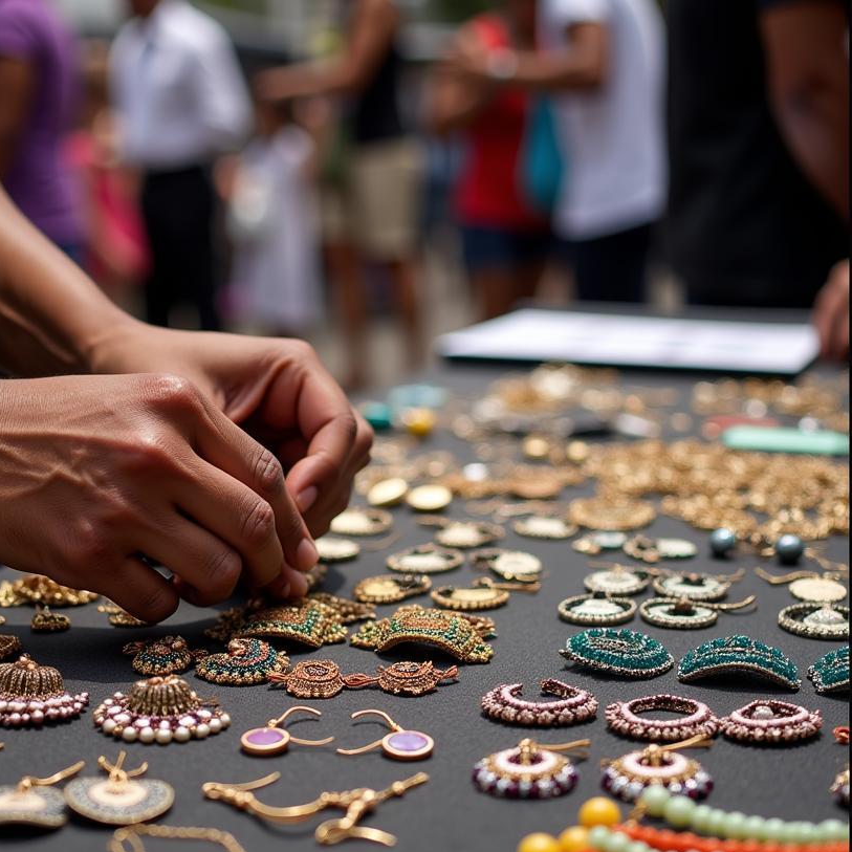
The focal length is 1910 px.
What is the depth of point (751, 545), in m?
0.708
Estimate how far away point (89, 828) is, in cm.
47.4
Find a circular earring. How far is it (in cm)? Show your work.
Position in the image: (529, 770)
Opposite edges: (473, 779), (585, 755)
Apparent size = √((585 - 473)² + (779 - 755)²) = 115 px
True size ≈ 3.0 cm
Distance from the camera = focal length × true size / apparent size = 1910 × 3.0 / 115 = 49.8 cm
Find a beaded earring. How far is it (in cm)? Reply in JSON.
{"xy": [19, 697], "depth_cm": 53.9}
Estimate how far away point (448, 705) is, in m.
0.548
